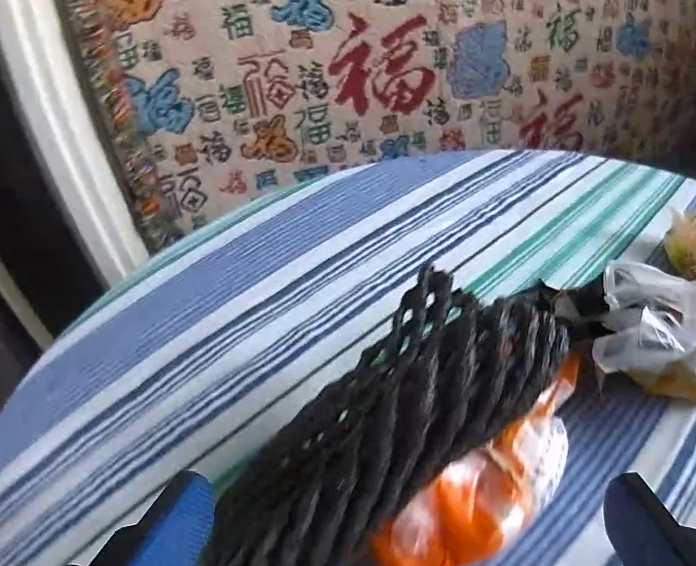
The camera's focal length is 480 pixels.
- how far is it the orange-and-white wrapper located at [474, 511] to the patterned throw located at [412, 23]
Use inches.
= 19.0
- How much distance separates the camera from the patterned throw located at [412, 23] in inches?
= 18.0
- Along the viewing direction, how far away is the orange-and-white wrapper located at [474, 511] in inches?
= 4.8
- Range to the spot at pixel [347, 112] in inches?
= 19.9
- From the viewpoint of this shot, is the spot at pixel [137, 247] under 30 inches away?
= yes
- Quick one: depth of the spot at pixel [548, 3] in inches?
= 18.8
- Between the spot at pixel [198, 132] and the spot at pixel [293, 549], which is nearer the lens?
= spot at pixel [293, 549]
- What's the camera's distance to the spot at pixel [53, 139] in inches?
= 14.3
